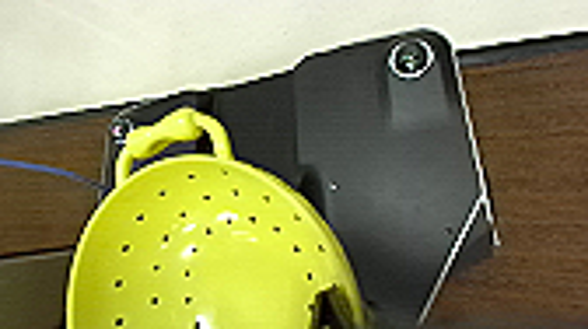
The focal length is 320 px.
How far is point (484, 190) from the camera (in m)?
0.366
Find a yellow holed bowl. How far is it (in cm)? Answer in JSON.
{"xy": [208, 253], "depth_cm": 16.0}
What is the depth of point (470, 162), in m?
0.379
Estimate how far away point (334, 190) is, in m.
0.435
